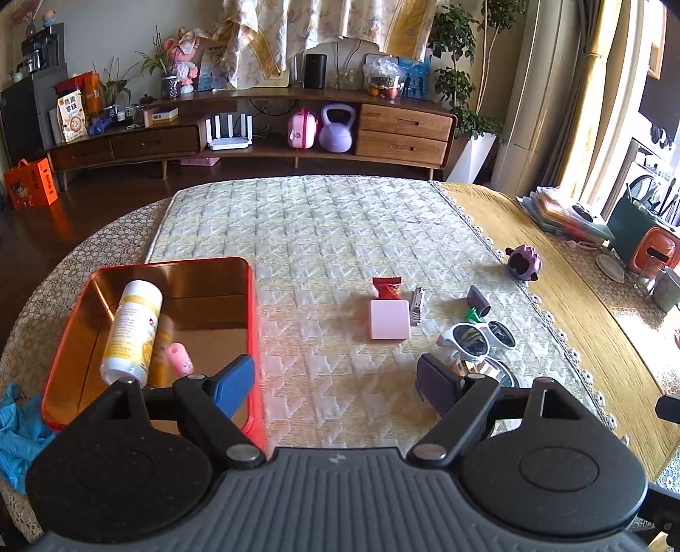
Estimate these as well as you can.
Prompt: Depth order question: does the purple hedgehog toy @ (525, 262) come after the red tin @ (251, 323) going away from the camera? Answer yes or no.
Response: Yes.

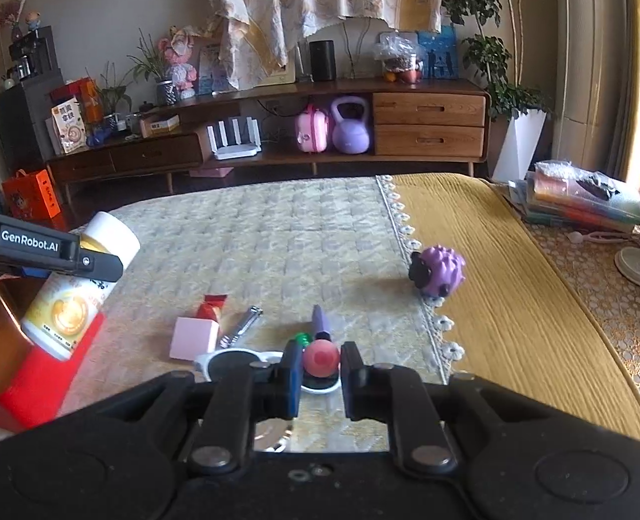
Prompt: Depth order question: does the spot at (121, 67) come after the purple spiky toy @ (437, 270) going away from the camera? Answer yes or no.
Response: Yes.

